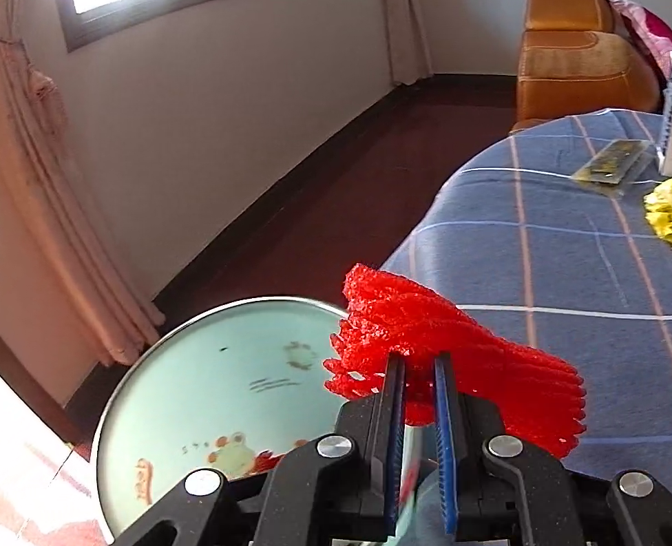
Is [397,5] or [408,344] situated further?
[397,5]

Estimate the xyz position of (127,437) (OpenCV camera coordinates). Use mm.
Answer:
(-157, 117, 267)

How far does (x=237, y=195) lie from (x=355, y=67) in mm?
1037

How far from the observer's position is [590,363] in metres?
0.196

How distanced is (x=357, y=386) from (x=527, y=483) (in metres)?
0.069

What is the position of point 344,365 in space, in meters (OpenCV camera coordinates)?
(0.002, 0.028, 0.125)

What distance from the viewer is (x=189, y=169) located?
1275 mm

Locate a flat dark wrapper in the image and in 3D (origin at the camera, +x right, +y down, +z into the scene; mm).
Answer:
(613,159), at (265, -112, 338)

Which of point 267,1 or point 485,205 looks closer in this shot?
point 485,205

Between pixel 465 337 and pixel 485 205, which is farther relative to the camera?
pixel 485 205

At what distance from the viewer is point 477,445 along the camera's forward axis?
0.078 metres

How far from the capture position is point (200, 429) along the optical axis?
0.343 meters

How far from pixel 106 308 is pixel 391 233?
3.100 ft

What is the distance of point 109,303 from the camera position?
937 mm

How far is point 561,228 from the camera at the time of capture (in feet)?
0.970

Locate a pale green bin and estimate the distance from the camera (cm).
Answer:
(209, 400), 34.4 cm

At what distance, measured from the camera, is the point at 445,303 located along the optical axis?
0.132m

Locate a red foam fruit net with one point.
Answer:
(473, 366)

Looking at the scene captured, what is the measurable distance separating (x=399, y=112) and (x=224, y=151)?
1356mm

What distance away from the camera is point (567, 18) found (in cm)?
102.2
